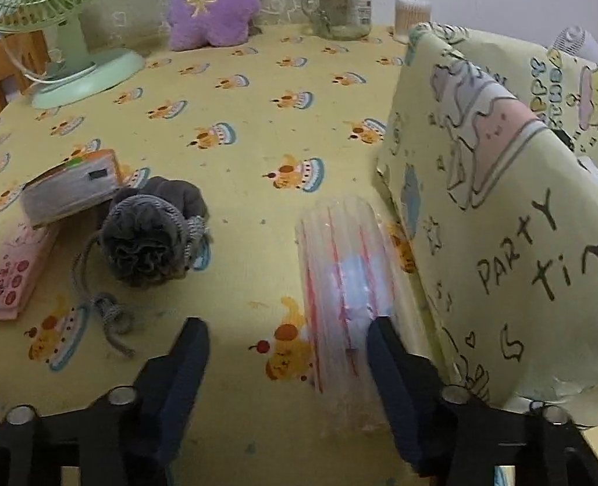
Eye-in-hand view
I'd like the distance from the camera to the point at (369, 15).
17.0 inches
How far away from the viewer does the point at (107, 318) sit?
5.6 inches
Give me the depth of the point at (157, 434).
2.5 inches
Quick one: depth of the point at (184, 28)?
16.5 inches
